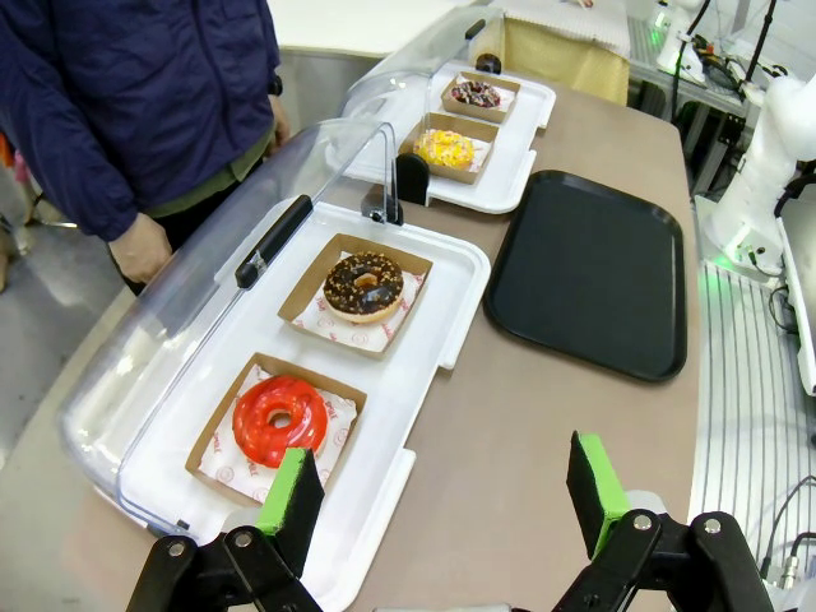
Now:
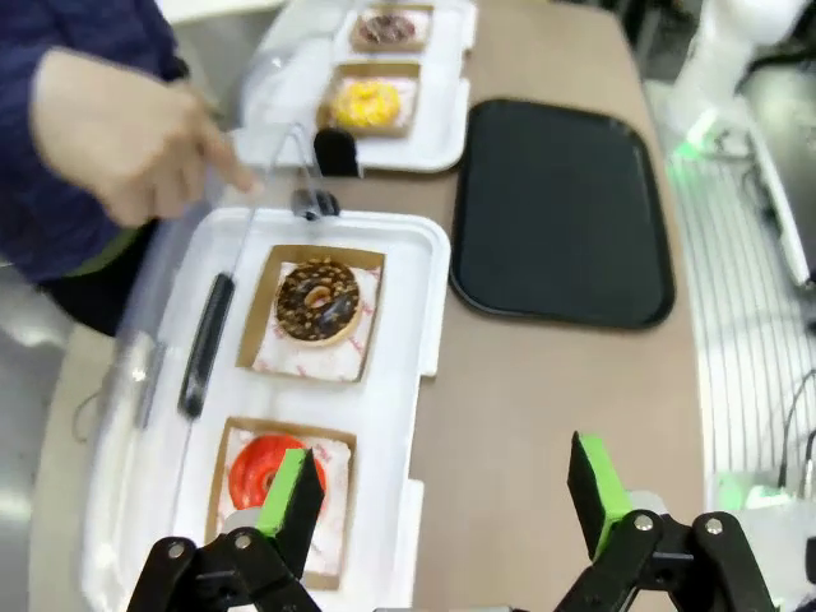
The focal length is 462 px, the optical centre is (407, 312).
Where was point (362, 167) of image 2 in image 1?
[430, 197]
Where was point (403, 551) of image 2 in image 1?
[379, 514]
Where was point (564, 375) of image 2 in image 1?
[568, 402]
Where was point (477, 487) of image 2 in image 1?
[465, 480]
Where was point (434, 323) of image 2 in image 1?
[461, 325]
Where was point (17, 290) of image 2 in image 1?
[70, 251]
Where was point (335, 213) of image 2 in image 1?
[399, 223]
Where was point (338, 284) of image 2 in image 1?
[386, 273]
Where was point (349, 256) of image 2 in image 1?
[402, 258]
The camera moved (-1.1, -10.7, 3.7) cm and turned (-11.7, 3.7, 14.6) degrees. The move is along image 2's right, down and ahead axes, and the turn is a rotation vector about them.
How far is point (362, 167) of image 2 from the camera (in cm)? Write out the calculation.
Same point in image 1: (430, 197)
Lens distortion: small
Corrected for the turn = (430, 197) rotated by (11.7, -3.7, -14.6) degrees = (356, 92)
Shift in y = 92 - 167 = -75 px
Pixels from centre = 92 - 312 = -220 px
Depth = (focal length * move down - pixels from centre * move ahead) / shift = (462 * (-10.7) - (-220) * 3.7) / (-75) = (-4943.4 - (-814)) / (-75) = -4129.4 / (-75) = 55.1 cm
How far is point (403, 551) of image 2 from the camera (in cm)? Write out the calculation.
Same point in image 1: (379, 514)
Lens distortion: too large to triangulate
Depth: about 36.7 cm
